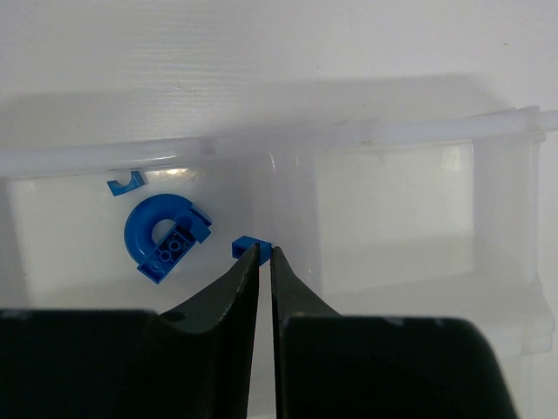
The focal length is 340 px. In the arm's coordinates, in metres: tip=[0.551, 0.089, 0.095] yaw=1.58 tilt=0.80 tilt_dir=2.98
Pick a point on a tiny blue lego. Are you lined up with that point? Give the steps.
Tiny blue lego: pixel (239, 244)
Going straight down, the gripper lands at: (249, 227)
Gap right in the picture ≈ -0.008 m
Gap up in the picture ≈ -0.006 m
Picture right, in the arm's axes = (cos(yaw), sin(yaw)) = (cos(1.58), sin(1.58)) = (-0.009, 1.000)
Picture up, in the arm's axes = (-sin(yaw), cos(yaw)) = (-1.000, -0.009)
Move = gap right * picture right + gap up * picture up = -0.008 * (-0.009, 1.000) + (-0.006) * (-1.000, -0.009) = (0.006, -0.008) m
New position = tip + move = (0.551, 0.089) + (0.006, -0.008) = (0.557, 0.081) m
Length of the move = sqrt(0.006^2 + (-0.008)^2) = 0.010 m
Lined up (within 0.02 m)? 0.010 < 0.02, so yes
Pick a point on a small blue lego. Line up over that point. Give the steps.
Small blue lego: pixel (155, 257)
Going straight down, the gripper lands at: (249, 227)
Gap right in the picture ≈ -0.056 m
Gap up in the picture ≈ -0.014 m
Picture right, in the arm's axes = (cos(yaw), sin(yaw)) = (cos(1.58), sin(1.58)) = (-0.009, 1.000)
Picture up, in the arm's axes = (-sin(yaw), cos(yaw)) = (-1.000, -0.009)
Move = gap right * picture right + gap up * picture up = -0.056 * (-0.009, 1.000) + (-0.014) * (-1.000, -0.009) = (0.015, -0.056) m
New position = tip + move = (0.551, 0.089) + (0.015, -0.056) = (0.566, 0.033) m
Length of the move = sqrt(0.015^2 + (-0.056)^2) = 0.058 m
Lined up to begin with (within 0.02 m)? 0.058 >= 0.02, so no
